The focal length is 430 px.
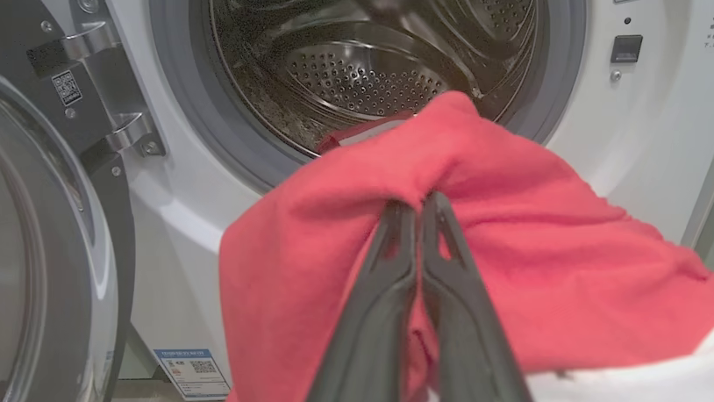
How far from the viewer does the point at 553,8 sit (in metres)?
0.29

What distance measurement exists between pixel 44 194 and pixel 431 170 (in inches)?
9.05

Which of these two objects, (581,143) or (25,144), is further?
(581,143)

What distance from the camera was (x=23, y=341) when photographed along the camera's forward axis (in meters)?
0.30

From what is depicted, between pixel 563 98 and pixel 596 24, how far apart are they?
2.58 inches

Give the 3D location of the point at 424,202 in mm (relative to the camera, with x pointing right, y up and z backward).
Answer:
(15, 0, -100)

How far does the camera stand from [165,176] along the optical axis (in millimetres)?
429

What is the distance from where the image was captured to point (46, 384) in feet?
0.92

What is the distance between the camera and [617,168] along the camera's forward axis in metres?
0.36

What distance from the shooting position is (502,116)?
37.5 cm

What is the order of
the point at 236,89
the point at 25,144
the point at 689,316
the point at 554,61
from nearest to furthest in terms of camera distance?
the point at 689,316 < the point at 25,144 < the point at 554,61 < the point at 236,89

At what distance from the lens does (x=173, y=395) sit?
718 mm

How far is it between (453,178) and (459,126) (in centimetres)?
1.6

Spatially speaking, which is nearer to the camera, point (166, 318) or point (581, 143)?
point (581, 143)

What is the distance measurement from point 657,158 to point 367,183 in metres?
0.36

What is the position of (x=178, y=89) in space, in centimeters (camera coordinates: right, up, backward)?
(-14.3, 9.1, -36.7)

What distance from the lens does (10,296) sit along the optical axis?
1.000ft

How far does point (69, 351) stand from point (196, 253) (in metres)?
0.20

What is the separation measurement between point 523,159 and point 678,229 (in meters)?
0.40

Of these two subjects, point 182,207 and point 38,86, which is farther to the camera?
point 182,207

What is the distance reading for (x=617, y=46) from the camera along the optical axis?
30.2cm

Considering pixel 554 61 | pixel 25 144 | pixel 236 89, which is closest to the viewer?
pixel 25 144

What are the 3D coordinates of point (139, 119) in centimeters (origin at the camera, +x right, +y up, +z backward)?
(-17.7, 6.8, -38.2)
